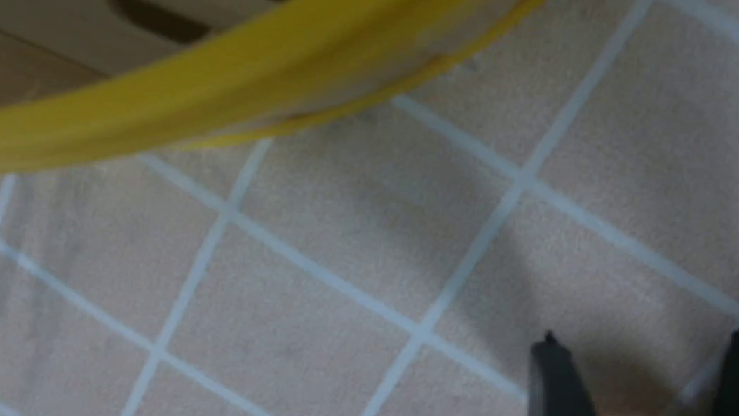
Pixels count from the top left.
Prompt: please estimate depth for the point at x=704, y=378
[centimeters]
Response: 11.9

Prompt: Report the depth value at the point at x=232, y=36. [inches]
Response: 2.5

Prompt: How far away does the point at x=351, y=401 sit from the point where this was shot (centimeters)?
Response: 13.9

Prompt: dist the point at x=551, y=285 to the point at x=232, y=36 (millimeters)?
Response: 84

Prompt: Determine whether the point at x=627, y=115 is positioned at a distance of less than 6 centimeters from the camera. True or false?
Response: false

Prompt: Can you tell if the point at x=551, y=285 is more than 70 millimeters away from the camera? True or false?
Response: true

